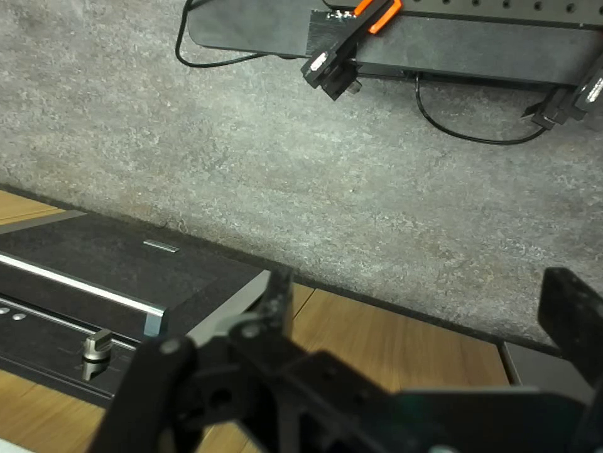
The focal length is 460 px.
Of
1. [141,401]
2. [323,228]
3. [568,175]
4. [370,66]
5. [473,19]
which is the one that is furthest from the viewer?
[323,228]

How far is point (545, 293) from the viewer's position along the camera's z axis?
0.153 m

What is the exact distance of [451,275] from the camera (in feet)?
3.902

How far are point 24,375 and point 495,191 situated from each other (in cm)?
102.5

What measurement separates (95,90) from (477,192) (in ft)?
3.594

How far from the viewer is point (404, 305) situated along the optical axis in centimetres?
123.6

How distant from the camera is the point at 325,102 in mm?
1200

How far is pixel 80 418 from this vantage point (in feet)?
1.795

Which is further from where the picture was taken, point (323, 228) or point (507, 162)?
point (323, 228)

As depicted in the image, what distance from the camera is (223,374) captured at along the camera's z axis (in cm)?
11.3

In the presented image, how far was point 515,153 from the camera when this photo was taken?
1.102 meters

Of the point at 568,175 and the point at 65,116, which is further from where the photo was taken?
the point at 65,116

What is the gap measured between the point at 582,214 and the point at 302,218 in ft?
2.302

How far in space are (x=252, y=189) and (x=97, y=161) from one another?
1.600ft

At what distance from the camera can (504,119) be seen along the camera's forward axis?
3.598 feet

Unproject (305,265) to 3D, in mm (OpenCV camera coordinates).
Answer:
(12, 109, 1295)

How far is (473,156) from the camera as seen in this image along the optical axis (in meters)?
1.129

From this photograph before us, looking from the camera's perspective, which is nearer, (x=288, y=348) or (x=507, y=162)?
(x=288, y=348)

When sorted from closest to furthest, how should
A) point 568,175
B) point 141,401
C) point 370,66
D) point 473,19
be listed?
point 141,401
point 473,19
point 370,66
point 568,175

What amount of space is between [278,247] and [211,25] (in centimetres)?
87.7

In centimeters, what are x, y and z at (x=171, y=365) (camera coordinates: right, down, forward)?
(-2.8, 3.0, 10.3)

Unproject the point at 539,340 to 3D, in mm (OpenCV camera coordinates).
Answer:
(614, 294, 1159)

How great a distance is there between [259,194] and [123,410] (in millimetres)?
1212
